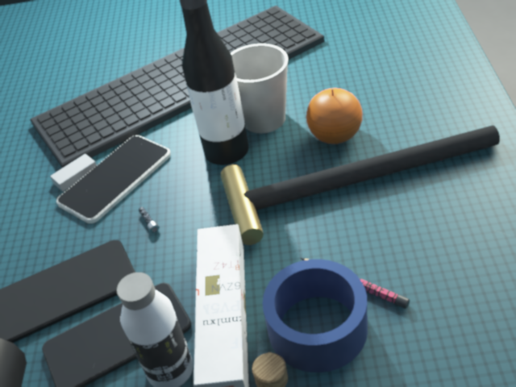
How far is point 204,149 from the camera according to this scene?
854 millimetres

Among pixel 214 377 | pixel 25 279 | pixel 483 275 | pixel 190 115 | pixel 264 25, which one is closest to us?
pixel 214 377

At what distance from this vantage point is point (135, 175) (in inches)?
33.50

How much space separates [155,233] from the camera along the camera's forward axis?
2.578ft

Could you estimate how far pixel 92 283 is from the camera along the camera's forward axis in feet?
2.41

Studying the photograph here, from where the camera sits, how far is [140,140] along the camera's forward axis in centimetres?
89.9

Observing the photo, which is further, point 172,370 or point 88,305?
point 88,305

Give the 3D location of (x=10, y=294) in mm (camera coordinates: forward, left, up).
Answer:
(737, 273, -112)

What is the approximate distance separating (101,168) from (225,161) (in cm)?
16.4

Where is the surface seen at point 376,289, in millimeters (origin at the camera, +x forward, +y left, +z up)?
(676, -120, -97)

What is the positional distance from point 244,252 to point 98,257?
167mm

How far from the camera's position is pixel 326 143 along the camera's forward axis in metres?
0.86

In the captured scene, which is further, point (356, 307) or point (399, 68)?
point (399, 68)

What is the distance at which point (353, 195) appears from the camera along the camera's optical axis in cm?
78.6

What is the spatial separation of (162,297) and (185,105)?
1.361 ft

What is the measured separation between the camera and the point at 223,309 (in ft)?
2.12

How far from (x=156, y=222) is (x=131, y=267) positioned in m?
0.07
